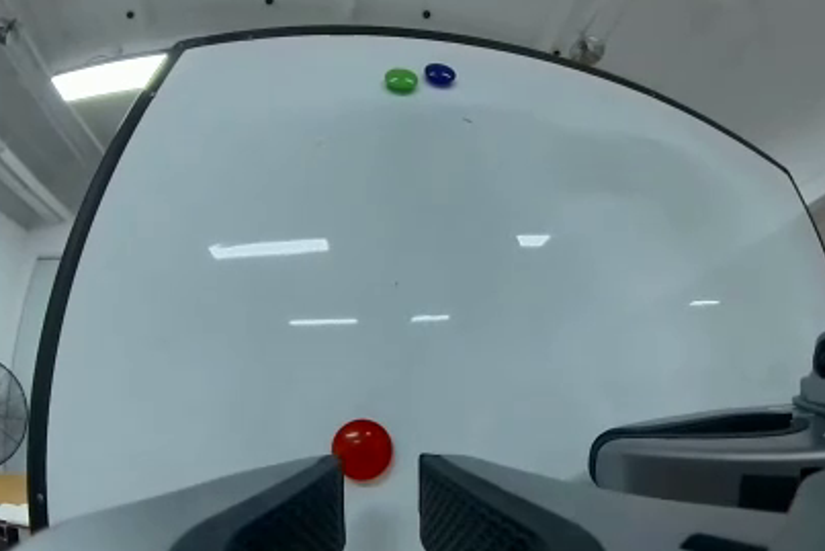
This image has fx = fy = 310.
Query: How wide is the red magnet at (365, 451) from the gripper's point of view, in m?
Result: 0.029
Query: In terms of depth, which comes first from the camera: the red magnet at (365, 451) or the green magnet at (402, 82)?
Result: red magnet
